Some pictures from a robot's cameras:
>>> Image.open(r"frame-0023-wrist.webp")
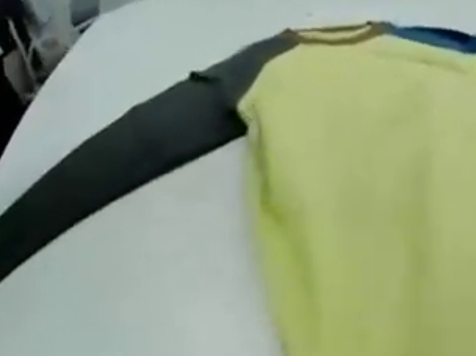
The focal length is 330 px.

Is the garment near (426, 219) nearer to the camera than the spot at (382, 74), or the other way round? The garment near (426, 219).
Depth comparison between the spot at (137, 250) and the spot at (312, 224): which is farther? The spot at (137, 250).
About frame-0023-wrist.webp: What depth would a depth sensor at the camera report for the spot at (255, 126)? Approx. 26.6 cm.
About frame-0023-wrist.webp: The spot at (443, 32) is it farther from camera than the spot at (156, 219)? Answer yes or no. Yes.
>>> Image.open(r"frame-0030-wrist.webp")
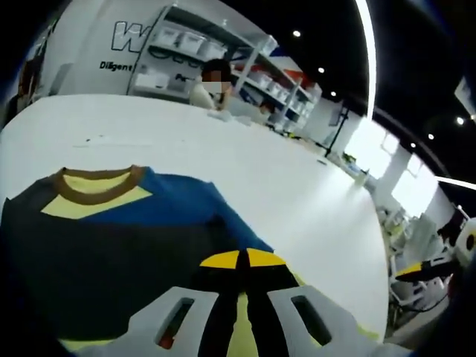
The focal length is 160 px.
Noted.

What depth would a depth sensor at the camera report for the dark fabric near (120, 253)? Approx. 9.5 cm.
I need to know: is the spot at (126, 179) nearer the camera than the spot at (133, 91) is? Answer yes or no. Yes.
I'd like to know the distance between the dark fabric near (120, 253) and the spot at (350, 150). Approx. 614.1 cm.
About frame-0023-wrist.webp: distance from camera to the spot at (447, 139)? Approx. 22.1 cm.
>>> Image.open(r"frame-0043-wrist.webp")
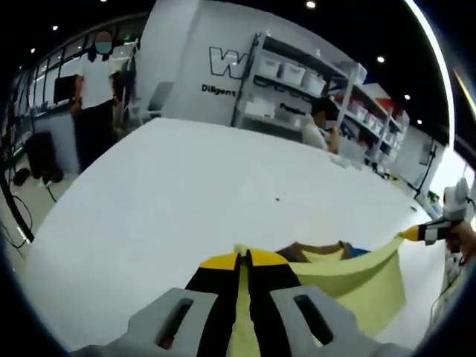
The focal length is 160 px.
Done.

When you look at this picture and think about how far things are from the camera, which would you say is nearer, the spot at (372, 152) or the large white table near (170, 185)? The large white table near (170, 185).
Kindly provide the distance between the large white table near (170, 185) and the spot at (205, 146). Approx. 25.8 cm.
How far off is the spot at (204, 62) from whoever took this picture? Approx. 179.9 cm.
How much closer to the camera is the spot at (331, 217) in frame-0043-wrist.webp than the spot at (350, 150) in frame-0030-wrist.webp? 428.9 cm.
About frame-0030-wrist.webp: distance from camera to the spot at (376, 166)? Approx. 393.3 cm.
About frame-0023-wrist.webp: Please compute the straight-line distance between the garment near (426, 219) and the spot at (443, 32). Approx. 34.9 cm.
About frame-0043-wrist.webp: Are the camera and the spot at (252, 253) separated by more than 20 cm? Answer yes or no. No.
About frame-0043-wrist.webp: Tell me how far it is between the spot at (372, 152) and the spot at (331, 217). Approx. 345.5 cm.
